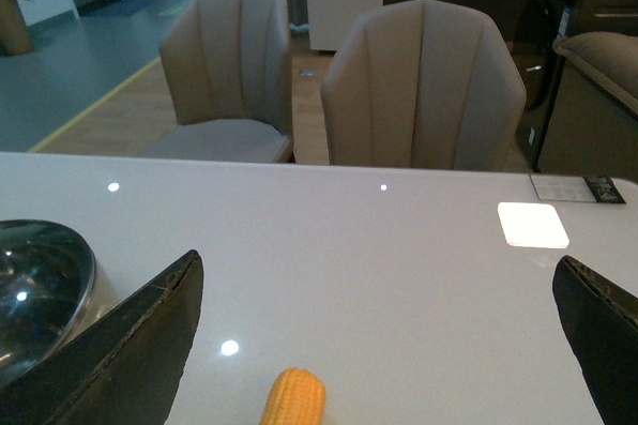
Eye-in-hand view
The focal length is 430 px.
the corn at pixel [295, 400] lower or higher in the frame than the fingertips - Lower.
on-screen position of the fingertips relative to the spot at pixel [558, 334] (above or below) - Above.
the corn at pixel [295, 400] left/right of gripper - Left.
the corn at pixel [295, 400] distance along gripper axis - 149mm.
